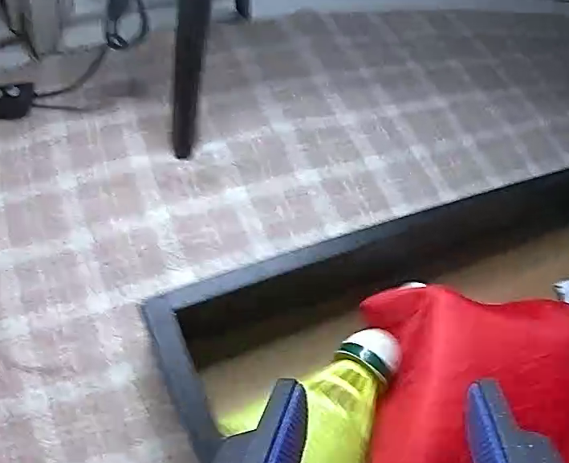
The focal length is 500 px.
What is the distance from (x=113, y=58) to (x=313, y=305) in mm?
200

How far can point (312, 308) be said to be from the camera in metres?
0.240

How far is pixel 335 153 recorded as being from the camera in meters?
0.287

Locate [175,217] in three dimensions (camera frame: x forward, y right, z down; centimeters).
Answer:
(24.8, -5.6, -0.7)

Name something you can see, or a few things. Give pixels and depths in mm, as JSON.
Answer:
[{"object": "yellow shuttlecock", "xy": [339, 425], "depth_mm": 169}, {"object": "red pouch", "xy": [496, 339], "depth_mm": 180}, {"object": "light stand leg", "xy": [190, 55], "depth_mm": 249}, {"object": "black-rimmed container", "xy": [166, 317], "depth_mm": 187}]

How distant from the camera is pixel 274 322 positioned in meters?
0.233

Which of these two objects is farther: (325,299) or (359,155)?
(359,155)

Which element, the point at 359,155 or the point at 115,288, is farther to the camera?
the point at 359,155

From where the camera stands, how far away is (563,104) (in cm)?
36.6

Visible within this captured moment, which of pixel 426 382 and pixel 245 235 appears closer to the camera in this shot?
pixel 426 382

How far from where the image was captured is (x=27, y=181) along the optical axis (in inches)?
9.54

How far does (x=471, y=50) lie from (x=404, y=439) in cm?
32.6

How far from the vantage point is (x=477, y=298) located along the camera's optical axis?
0.857 ft

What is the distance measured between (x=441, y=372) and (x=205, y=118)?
0.192m

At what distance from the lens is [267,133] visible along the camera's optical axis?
0.935 feet

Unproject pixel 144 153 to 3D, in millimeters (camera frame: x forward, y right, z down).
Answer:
(263, -78, -43)

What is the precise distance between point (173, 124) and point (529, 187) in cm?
21.1

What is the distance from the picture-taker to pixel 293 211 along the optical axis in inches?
10.36
